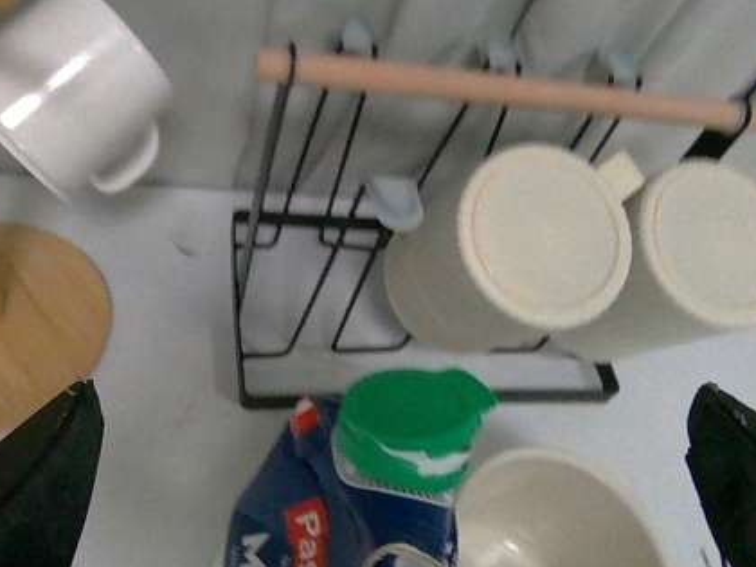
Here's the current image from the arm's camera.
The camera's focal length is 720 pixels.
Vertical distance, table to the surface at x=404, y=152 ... 6.9 cm
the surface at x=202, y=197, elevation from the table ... 0.0 cm
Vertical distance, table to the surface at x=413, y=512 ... 20.5 cm
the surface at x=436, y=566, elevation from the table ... 20.5 cm
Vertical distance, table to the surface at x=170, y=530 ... 0.0 cm
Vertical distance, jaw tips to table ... 25.9 cm
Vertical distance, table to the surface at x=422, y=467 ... 20.8 cm
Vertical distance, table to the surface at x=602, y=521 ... 7.1 cm
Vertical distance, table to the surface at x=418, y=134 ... 8.7 cm
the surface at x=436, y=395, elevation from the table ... 20.5 cm
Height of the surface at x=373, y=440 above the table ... 20.7 cm
